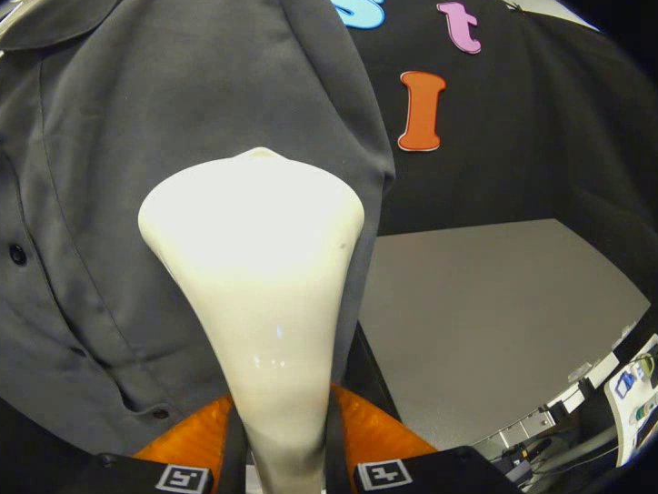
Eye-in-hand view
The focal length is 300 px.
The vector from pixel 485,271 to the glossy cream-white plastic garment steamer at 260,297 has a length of 357 mm.
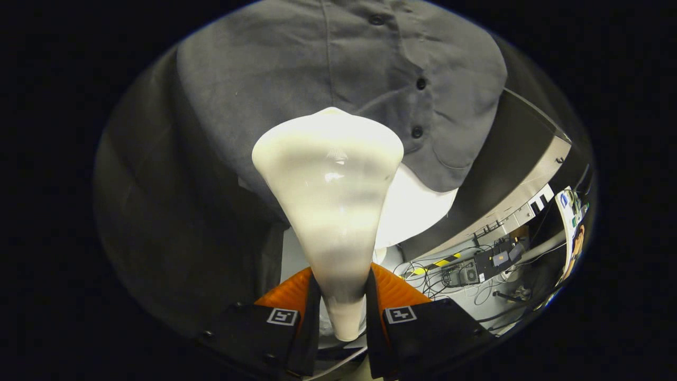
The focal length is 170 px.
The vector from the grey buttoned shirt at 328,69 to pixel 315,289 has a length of 216 mm.
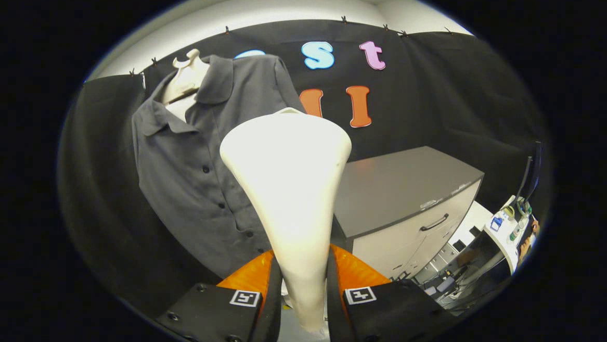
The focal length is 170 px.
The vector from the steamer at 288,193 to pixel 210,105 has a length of 307 mm.
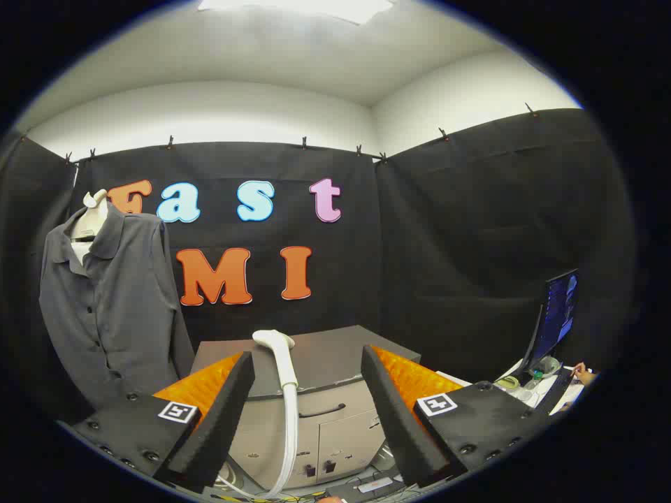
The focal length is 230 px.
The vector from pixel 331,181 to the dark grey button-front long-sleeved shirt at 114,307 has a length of 1366 mm.
